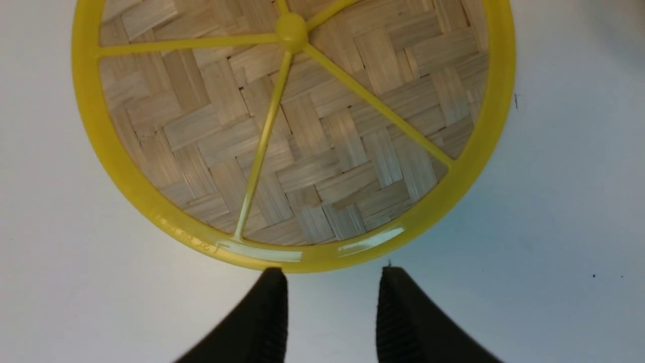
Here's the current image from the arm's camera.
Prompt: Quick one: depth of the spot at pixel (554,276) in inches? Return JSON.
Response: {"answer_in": 9.6}

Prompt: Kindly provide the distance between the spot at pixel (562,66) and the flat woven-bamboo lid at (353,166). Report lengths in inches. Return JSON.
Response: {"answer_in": 5.0}

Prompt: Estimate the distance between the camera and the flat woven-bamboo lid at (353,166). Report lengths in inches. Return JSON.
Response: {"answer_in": 8.5}

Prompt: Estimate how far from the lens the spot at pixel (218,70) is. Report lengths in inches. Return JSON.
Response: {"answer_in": 8.3}

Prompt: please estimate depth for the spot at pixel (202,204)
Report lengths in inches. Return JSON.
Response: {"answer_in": 8.7}

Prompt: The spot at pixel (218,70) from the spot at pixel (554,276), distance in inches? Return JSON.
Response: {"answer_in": 8.0}

